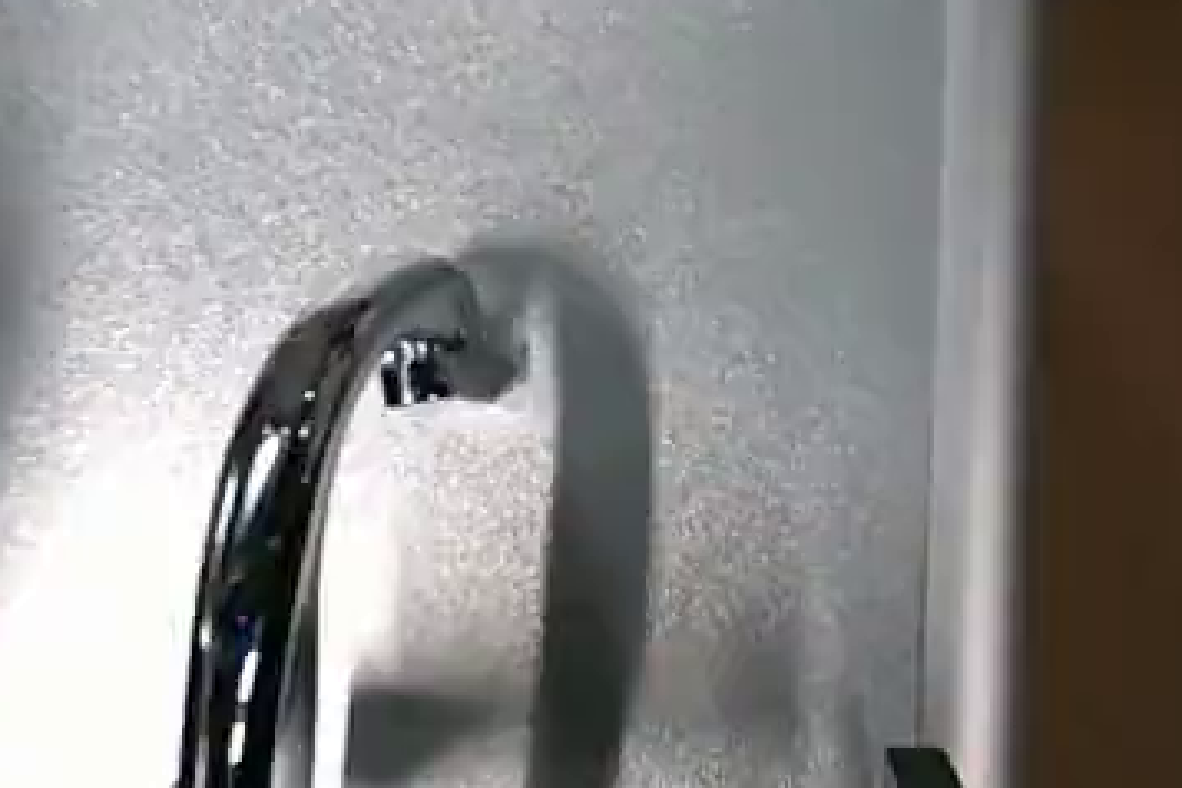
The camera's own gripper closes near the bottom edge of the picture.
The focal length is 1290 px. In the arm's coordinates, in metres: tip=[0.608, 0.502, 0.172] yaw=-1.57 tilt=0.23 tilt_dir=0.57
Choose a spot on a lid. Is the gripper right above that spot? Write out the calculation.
Lid: pixel (465, 428)
Spot straight below the gripper: (591, 762)
Offset right in the picture ≈ -0.016 m
Offset up in the picture ≈ 0.043 m
Picture right, in the arm's axes = (cos(yaw), sin(yaw)) = (cos(-1.57), sin(-1.57)) = (0.001, -1.000)
Picture up, in the arm's axes = (-sin(yaw), cos(yaw)) = (1.000, 0.001)
Move = offset right × picture right + offset up × picture up = -0.016 × (0.001, -1.000) + 0.043 × (1.000, 0.001) = (0.043, 0.016) m
New position = tip + move = (0.608, 0.502) + (0.043, 0.016) = (0.651, 0.518) m
Distance to move = √(0.043² + 0.016²) = 0.046 m
Lined up (within 0.02 m)? 0.046 ≥ 0.02, so no
